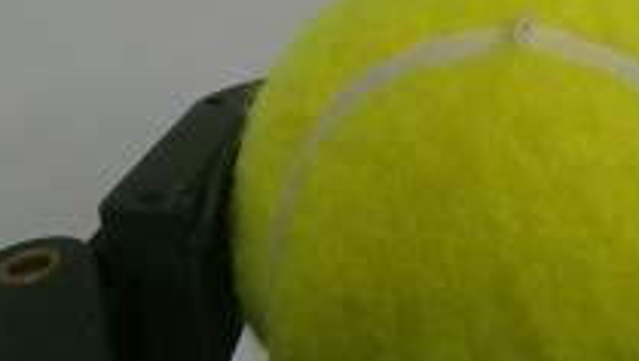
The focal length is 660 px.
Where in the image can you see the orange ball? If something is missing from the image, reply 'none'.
none
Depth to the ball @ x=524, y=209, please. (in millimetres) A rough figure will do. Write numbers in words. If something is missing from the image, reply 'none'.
Fifty-eight millimetres
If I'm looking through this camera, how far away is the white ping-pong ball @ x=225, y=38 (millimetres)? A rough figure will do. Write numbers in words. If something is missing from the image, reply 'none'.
none
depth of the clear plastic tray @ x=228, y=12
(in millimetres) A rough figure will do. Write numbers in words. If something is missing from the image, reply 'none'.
none
